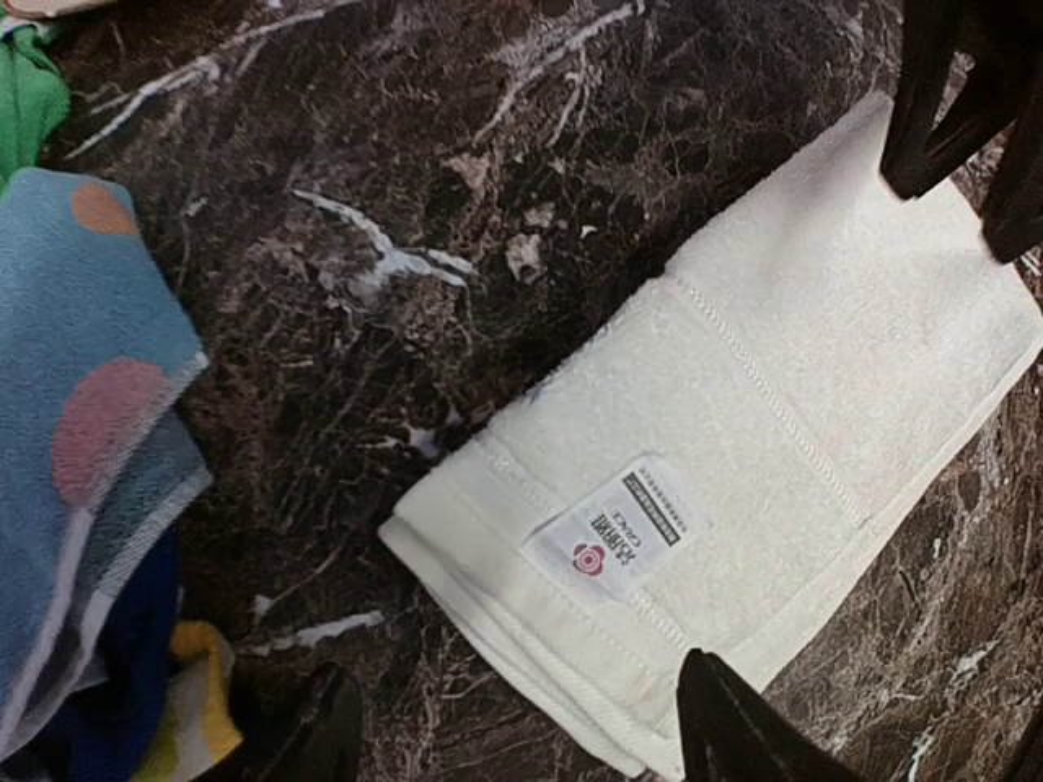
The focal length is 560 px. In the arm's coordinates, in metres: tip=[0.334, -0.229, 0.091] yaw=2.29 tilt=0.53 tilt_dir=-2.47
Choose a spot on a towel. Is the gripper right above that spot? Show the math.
Towel: pixel (704, 479)
Where the gripper would land: (514, 609)
Error right in the picture: about 0.057 m
Error up in the picture: about 0.034 m
Picture right, in the arm's axes = (cos(yaw), sin(yaw)) = (cos(2.29), sin(2.29)) = (-0.659, 0.752)
Picture up, in the arm's axes = (-sin(yaw), cos(yaw)) = (-0.752, -0.659)
Move = error right * picture right + error up * picture up = 0.057 * (-0.659, 0.752) + 0.034 * (-0.752, -0.659) = (-0.063, 0.020) m
Target = tip + move = (0.334, -0.229) + (-0.063, 0.020) = (0.271, -0.209) m
Length of the move = sqrt((-0.063)^2 + 0.020^2) = 0.066 m
Lined up (within 0.02 m)? 0.066 >= 0.02, so no
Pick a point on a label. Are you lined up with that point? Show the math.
Label: pixel (616, 538)
Where the gripper would land: (514, 609)
Error right in the picture: about 0.030 m
Error up in the picture: about 0.019 m
Picture right, in the arm's axes = (cos(yaw), sin(yaw)) = (cos(2.29), sin(2.29)) = (-0.659, 0.752)
Picture up, in the arm's axes = (-sin(yaw), cos(yaw)) = (-0.752, -0.659)
Move = error right * picture right + error up * picture up = 0.030 * (-0.659, 0.752) + 0.019 * (-0.752, -0.659) = (-0.034, 0.010) m
Target = tip + move = (0.334, -0.229) + (-0.034, 0.010) = (0.300, -0.219) m
Length of the move = sqrt((-0.034)^2 + 0.010^2) = 0.035 m
Lined up (within 0.02 m)? 0.035 >= 0.02, so no
